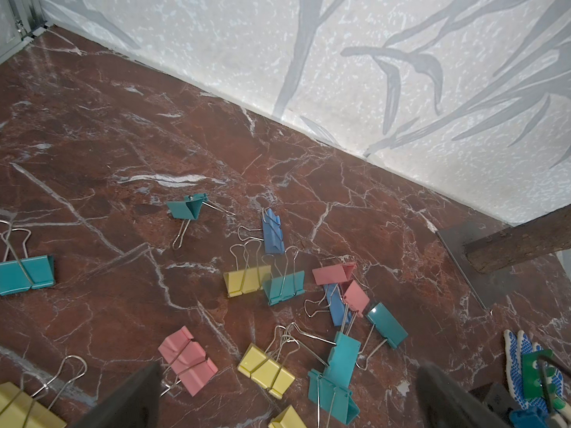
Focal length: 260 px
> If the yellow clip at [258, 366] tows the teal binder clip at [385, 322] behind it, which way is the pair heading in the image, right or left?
Left.
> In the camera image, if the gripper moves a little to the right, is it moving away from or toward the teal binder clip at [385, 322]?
Toward.
